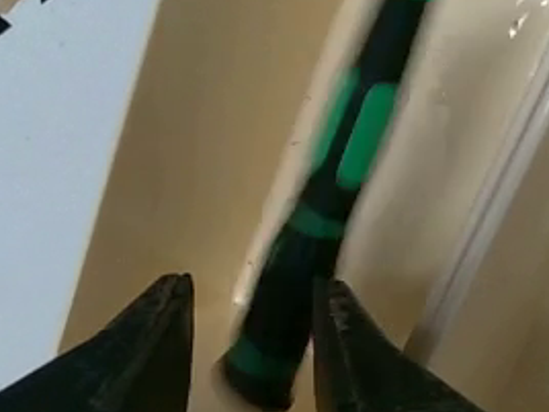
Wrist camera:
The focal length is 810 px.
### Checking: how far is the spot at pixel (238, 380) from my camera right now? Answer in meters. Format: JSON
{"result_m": 0.148}

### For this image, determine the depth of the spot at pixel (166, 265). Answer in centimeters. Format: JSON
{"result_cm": 19.6}

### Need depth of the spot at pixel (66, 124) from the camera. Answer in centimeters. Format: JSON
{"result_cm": 28.0}

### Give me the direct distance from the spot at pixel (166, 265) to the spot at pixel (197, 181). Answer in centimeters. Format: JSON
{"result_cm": 2.3}

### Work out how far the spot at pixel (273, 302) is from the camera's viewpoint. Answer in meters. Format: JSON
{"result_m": 0.149}

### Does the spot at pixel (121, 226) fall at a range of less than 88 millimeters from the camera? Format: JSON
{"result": false}

